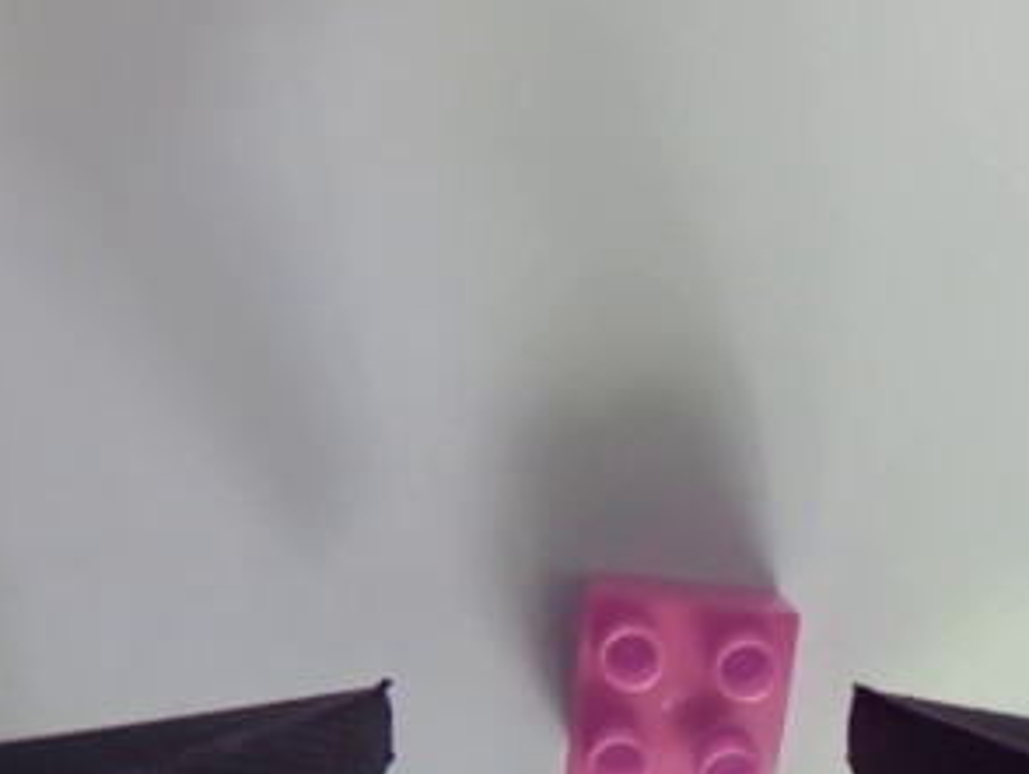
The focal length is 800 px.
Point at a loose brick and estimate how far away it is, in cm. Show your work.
Position in the image: (680, 691)
Endpoints: (570, 682), (786, 701)
Apparent size = sqrt((786 - 570)^2 + (701 - 682)^2) = 217 px
True size ≈ 3.1 cm
Depth = focal length * true size / apparent size = 800 * 3.1 / 217 = 11.4 cm
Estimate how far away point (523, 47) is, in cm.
12.5
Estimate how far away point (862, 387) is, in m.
0.128
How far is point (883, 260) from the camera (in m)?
0.126
